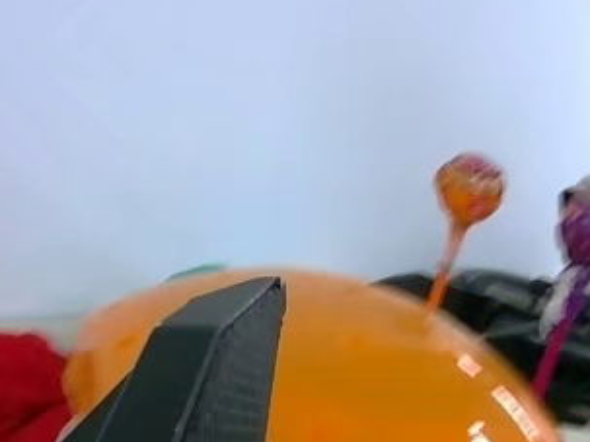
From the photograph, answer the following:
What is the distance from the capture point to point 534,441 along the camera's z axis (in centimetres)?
19.4

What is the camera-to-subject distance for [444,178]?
28.4 cm

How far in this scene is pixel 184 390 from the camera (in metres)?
0.07

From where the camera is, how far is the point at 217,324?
0.258 feet

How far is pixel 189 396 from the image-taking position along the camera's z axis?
0.07m
